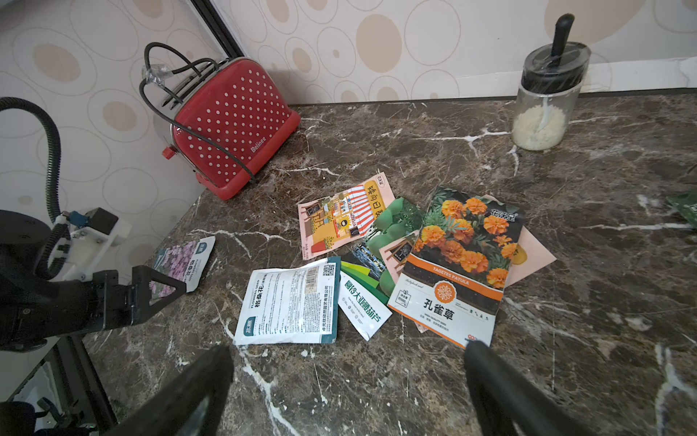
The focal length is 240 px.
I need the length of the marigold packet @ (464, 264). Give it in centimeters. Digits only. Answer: 17.1
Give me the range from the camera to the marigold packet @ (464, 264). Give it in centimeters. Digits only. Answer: 29.6
